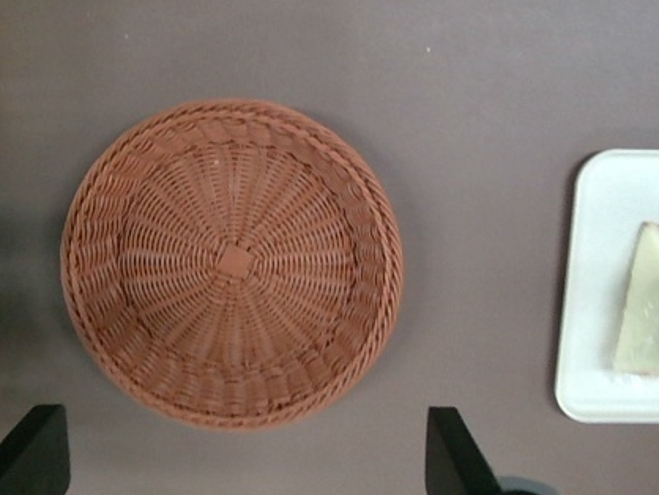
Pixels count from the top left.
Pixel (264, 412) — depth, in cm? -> About 55.9 centimetres
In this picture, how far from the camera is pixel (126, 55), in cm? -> About 52.7 centimetres
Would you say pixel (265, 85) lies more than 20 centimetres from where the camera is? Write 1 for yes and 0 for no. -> 1
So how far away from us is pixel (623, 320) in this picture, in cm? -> About 60.3 centimetres
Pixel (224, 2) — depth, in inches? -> About 20.5 inches
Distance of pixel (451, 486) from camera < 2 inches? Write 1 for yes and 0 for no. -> 0
